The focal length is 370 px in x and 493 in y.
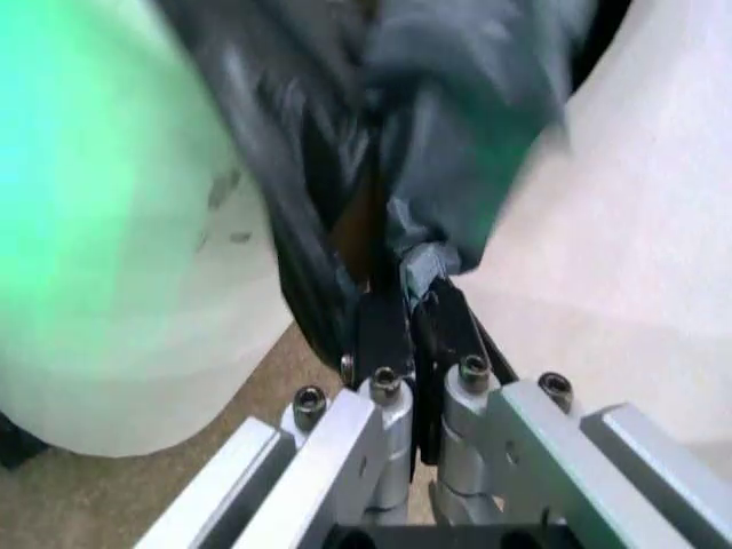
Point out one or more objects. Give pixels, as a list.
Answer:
- bag (378, 172)

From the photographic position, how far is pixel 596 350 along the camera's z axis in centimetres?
47.6

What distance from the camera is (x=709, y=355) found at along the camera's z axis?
41.7cm

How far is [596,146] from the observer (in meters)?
0.421

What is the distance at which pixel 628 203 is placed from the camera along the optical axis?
0.419 m

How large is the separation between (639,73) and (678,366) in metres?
0.258

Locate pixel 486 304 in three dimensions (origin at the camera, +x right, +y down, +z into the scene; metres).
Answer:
(0.178, 0.029, 0.534)

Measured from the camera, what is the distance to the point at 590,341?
47.6cm

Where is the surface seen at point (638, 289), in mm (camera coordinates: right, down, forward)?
(327, 11, 435)

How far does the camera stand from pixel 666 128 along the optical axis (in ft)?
1.268

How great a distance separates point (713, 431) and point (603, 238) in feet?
0.702

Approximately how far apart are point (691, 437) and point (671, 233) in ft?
0.641

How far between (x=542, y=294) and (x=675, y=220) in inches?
5.94

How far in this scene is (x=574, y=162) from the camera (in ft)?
1.425

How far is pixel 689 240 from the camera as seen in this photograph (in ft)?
1.315

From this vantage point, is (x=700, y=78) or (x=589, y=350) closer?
(x=700, y=78)
